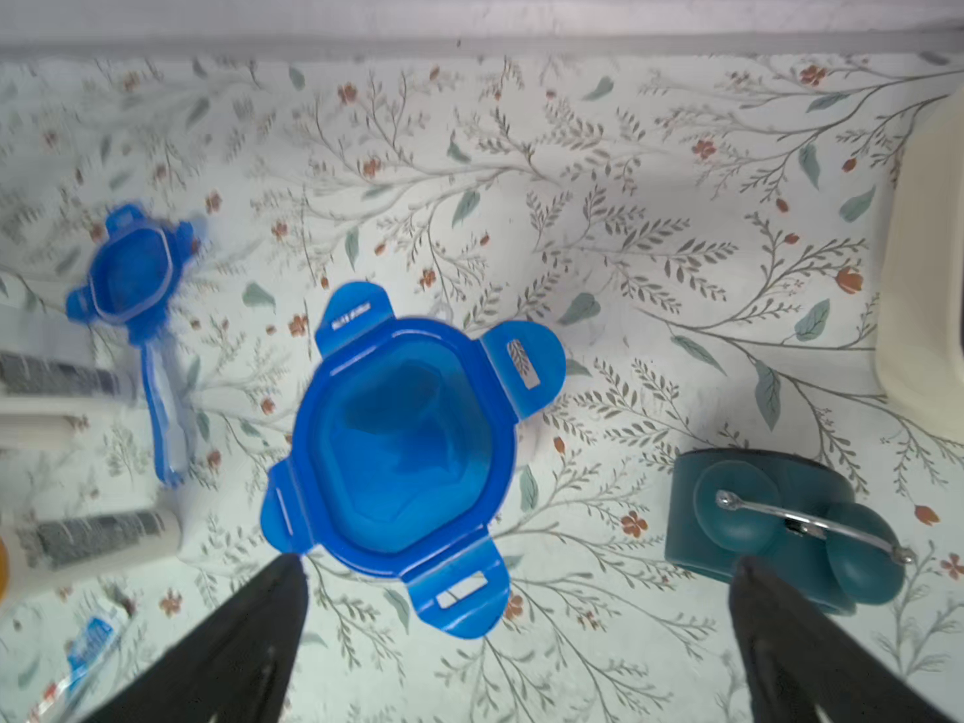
1. How far must the end effector move forward until its tips are level with the lid near (x=389, y=486)?
I'd say 5.5cm.
2. How far laterally do the gripper fingers have to travel to be aligned with the lid near (x=389, y=486)?
Roughly 4.7cm to the left.
